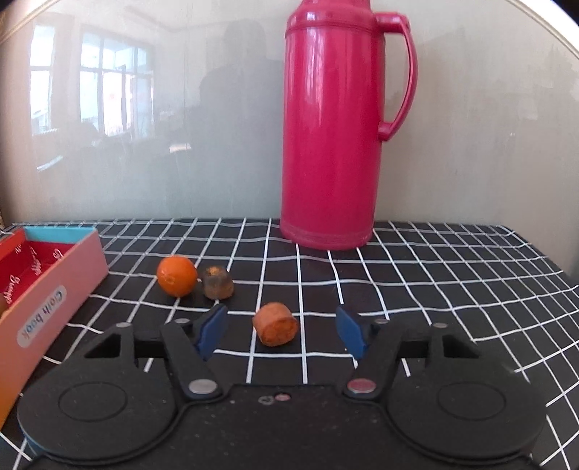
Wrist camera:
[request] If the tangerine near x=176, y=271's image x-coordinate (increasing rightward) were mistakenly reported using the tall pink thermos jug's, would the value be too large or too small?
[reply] too large
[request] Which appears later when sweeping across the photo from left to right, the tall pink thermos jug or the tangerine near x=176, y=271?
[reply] the tall pink thermos jug
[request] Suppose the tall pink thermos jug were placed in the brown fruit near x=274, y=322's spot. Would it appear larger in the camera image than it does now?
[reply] yes
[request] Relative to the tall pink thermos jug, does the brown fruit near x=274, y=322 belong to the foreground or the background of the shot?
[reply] the foreground
